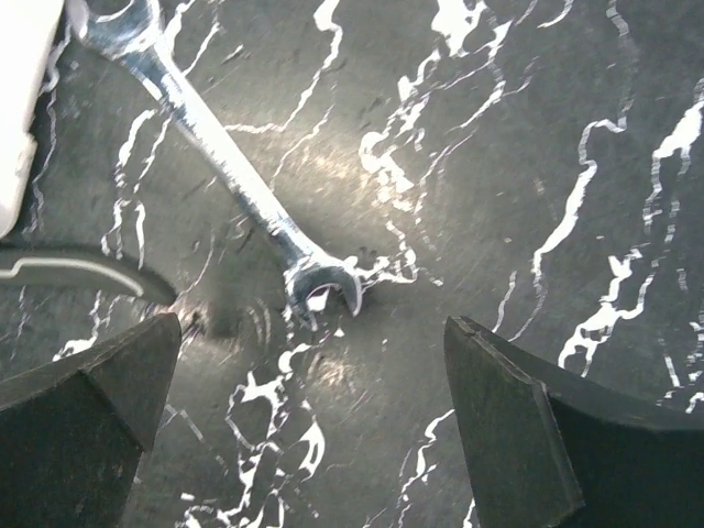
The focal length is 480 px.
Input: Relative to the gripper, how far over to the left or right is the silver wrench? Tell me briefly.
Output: Around 8.0 cm left.
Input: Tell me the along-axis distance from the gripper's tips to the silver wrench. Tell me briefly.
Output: 12.5 cm from the fingertips.
